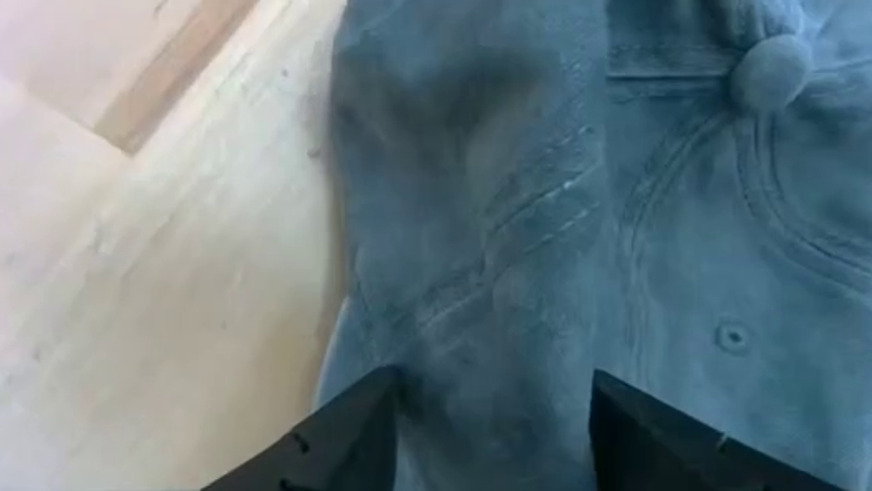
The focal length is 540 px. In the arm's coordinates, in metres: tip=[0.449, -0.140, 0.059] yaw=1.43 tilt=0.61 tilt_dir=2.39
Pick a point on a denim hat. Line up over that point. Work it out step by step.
Denim hat: pixel (655, 173)
Spot straight below the gripper: (493, 390)
Error right in the picture ≈ 0.041 m
Error up in the picture ≈ 0.049 m
Picture right, in the arm's axes = (cos(yaw), sin(yaw)) = (cos(1.43), sin(1.43)) = (0.140, 0.990)
Picture up, in the arm's axes = (-sin(yaw), cos(yaw)) = (-0.990, 0.140)
Move = error right · picture right + error up · picture up = 0.041 · (0.140, 0.990) + 0.049 · (-0.990, 0.140) = (-0.043, 0.047) m
Target = tip + move = (0.449, -0.140) + (-0.043, 0.047) = (0.406, -0.093) m
Length of the move = √((-0.043)² + 0.047²) = 0.064 m
Lined up to begin with (within 0.02 m)? 0.064 ≥ 0.02, so no
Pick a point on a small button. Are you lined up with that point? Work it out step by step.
Small button: pixel (768, 77)
Spot straight below the gripper: (493, 390)
Error right in the picture ≈ 0.051 m
Error up in the picture ≈ 0.064 m
Picture right, in the arm's axes = (cos(yaw), sin(yaw)) = (cos(1.43), sin(1.43)) = (0.140, 0.990)
Picture up, in the arm's axes = (-sin(yaw), cos(yaw)) = (-0.990, 0.140)
Move = error right · picture right + error up · picture up = 0.051 · (0.140, 0.990) + 0.064 · (-0.990, 0.140) = (-0.056, 0.059) m
Target = tip + move = (0.449, -0.140) + (-0.056, 0.059) = (0.393, -0.081) m
Length of the move = √((-0.056)² + 0.059²) = 0.081 m
Lined up (within 0.02 m)? 0.081 ≥ 0.02, so no
